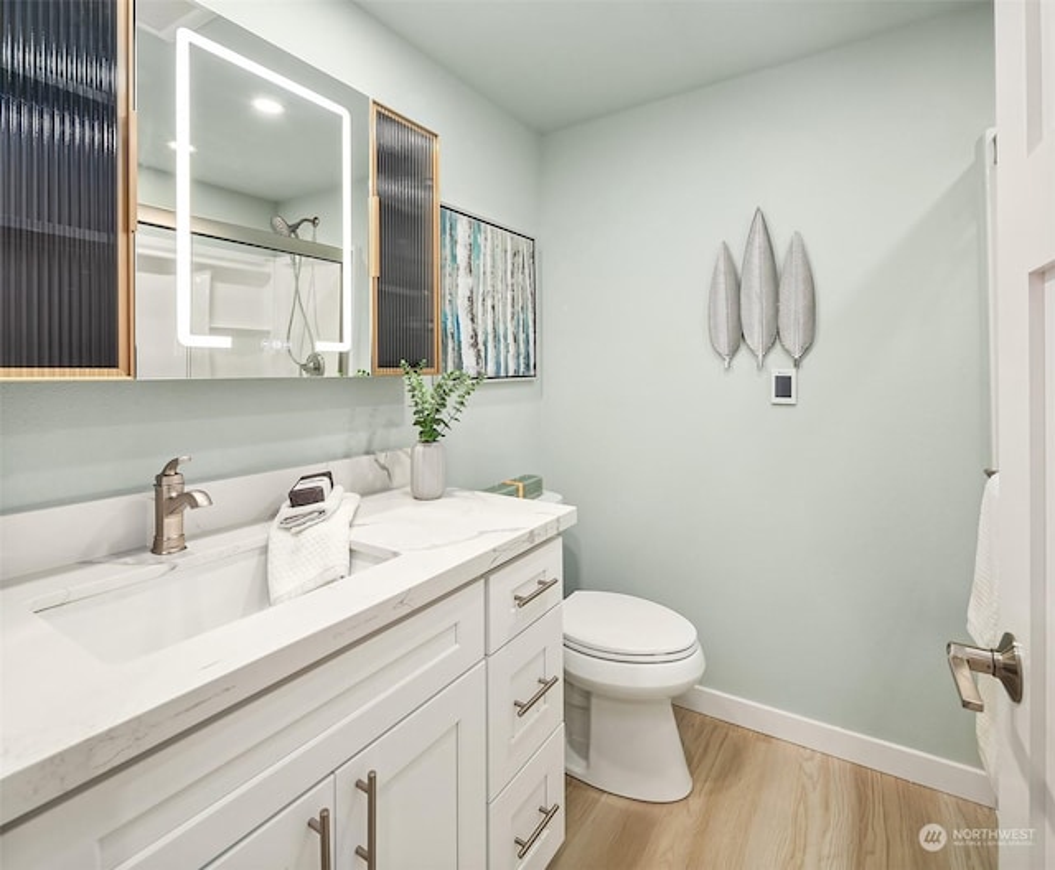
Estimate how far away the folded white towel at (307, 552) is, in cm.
119.7
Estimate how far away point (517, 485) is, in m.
2.19
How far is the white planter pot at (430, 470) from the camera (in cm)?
163.2
